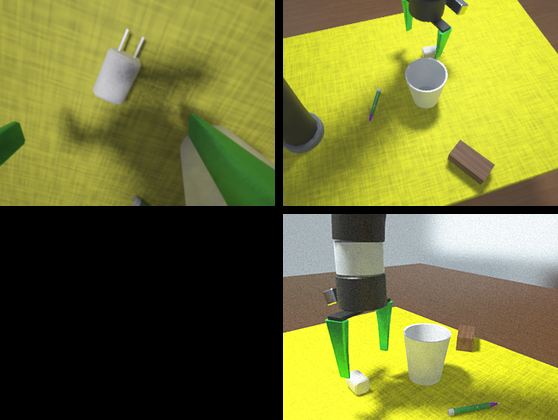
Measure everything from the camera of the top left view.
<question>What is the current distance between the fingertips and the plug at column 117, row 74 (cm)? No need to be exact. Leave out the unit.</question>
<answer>4</answer>
